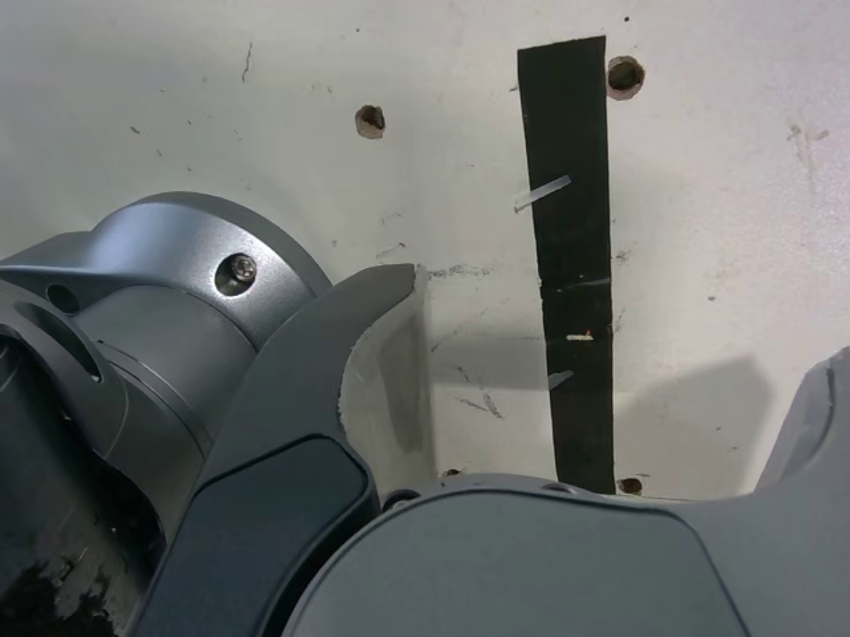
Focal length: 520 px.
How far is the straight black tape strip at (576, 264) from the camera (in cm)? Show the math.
Actual size ≈ 2.0 cm
Edges: (538, 266), (610, 264)
Size in the image = √((610 − 538)² + (266 − 264)²) = 72 px
Depth = focal length × actual size / size in the image = 520 × 2.0 / 72 = 14.4 cm
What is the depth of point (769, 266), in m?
0.135
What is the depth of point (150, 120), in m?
0.159
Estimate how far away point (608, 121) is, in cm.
12.7
